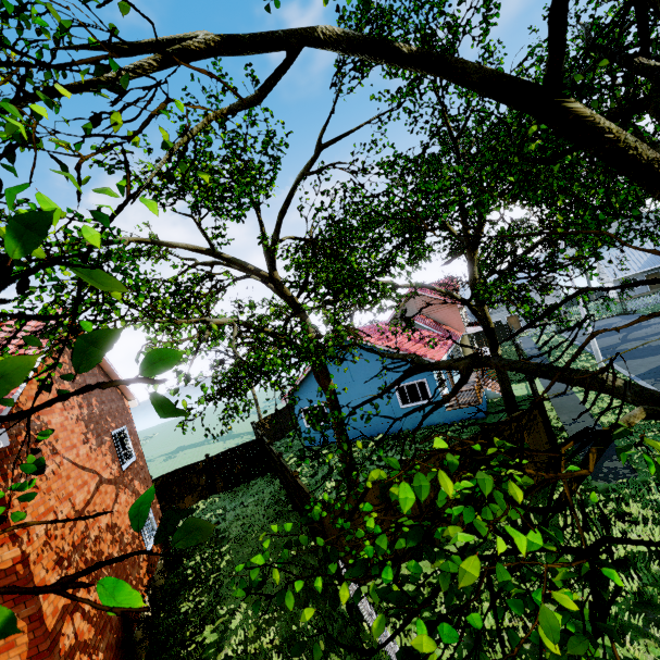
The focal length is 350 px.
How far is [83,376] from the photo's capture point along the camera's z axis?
11147 millimetres

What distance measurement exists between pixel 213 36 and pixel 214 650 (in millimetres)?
12103

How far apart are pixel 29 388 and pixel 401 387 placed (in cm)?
1732

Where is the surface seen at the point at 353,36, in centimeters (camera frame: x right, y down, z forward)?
(24, -288, 348)

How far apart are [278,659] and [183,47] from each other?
1089 cm

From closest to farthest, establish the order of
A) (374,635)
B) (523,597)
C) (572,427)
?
1. (374,635)
2. (523,597)
3. (572,427)

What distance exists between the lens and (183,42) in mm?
3522

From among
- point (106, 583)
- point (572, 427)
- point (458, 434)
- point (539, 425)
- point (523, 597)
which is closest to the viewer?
point (106, 583)

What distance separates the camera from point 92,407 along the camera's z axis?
11151 mm

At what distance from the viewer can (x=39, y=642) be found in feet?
18.9

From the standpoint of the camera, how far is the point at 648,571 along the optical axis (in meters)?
7.19

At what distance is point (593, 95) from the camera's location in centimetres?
491

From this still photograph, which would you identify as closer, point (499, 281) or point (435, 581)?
point (435, 581)

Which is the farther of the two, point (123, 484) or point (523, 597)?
point (123, 484)

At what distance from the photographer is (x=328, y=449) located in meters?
22.6

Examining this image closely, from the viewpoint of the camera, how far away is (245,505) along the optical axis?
17.4 metres

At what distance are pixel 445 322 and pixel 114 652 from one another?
3454 centimetres

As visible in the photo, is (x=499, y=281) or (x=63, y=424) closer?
(x=63, y=424)

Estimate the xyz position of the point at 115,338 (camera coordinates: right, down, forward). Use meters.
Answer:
(-0.56, 0.02, 0.90)

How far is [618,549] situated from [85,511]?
12768 millimetres

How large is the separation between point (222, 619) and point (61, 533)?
5.29 metres

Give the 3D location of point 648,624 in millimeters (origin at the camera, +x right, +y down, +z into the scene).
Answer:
(5682, 5262, 6077)

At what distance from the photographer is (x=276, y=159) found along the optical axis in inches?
412
